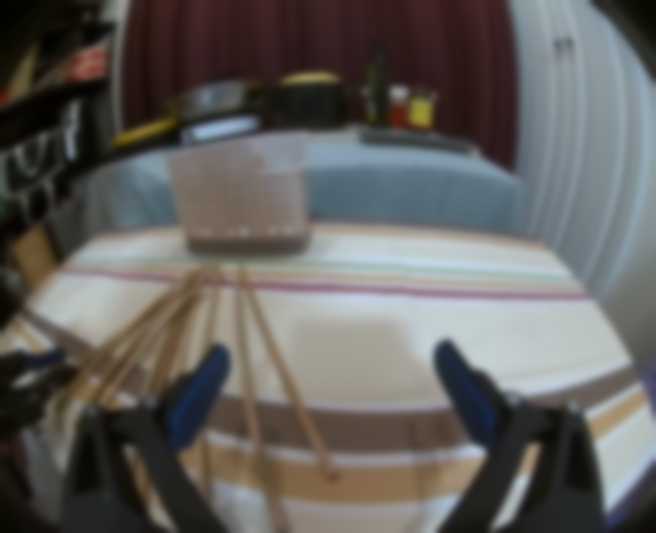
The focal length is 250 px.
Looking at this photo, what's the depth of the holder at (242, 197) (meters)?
Somewhere near 0.271 m.
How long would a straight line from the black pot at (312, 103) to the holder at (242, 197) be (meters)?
About 0.438 m apart.
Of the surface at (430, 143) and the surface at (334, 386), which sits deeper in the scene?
The farther one is the surface at (430, 143).
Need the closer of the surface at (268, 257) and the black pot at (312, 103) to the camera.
Going with the surface at (268, 257).
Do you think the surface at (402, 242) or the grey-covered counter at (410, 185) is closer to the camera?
That would be the surface at (402, 242).
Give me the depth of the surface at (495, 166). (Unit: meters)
It's 0.471 m away.
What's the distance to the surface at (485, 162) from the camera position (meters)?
0.474 m.
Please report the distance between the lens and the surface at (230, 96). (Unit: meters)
That's 0.500 m.
